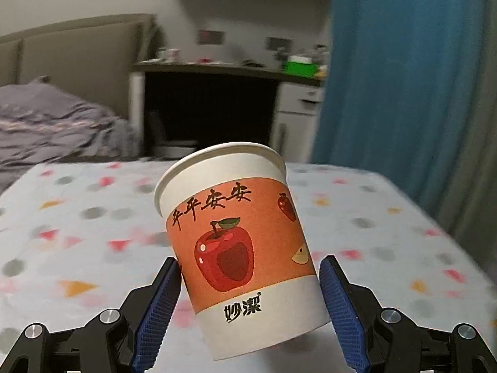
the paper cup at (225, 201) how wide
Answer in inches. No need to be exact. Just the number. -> 2
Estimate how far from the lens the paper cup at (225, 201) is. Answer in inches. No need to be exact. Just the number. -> 4
